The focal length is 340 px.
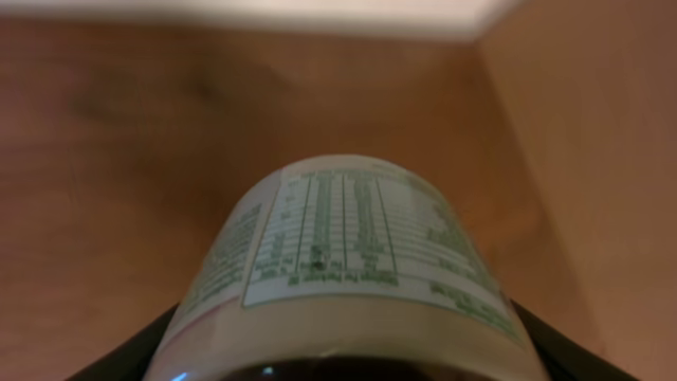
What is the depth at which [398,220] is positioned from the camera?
71mm

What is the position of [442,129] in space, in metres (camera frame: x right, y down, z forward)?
(0.158, -0.088, 0.505)

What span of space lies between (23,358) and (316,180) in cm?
27.2

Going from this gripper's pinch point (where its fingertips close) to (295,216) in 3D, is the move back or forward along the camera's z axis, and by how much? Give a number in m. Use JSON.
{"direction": "back", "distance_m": 0.023}

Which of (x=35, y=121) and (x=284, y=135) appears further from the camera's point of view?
(x=284, y=135)

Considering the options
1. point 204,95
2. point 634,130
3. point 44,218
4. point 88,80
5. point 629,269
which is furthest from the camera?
point 629,269

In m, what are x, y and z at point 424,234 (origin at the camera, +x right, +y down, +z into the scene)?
(0.018, 0.009, 0.070)

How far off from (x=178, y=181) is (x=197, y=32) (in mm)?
169

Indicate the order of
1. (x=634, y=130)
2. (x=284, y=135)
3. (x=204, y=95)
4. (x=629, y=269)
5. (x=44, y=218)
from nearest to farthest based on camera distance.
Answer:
(x=44, y=218) < (x=204, y=95) < (x=284, y=135) < (x=634, y=130) < (x=629, y=269)

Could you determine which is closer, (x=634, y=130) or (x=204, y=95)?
(x=204, y=95)

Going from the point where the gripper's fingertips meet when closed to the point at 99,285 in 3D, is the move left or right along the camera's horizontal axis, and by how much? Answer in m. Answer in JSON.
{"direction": "left", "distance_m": 0.177}

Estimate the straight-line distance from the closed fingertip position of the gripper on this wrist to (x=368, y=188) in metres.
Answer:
0.039

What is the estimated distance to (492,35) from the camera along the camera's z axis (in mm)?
619

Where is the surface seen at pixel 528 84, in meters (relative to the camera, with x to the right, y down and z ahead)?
(0.332, -0.180, 0.585)

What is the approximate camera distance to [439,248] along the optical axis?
0.221 ft

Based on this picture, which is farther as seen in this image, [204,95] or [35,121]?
[204,95]

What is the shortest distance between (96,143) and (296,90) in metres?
0.208

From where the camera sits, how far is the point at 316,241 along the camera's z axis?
64 mm

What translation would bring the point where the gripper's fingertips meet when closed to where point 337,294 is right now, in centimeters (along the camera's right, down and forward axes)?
(0.1, -1.8, -4.1)

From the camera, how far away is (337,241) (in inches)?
2.51

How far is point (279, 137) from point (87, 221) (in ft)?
0.618

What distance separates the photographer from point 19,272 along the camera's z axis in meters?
0.237

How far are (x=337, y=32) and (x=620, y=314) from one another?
613 millimetres

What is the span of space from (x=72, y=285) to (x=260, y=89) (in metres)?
0.247

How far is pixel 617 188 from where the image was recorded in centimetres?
52.1

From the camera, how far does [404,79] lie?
1.639 feet

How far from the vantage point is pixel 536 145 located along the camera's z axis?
593 mm
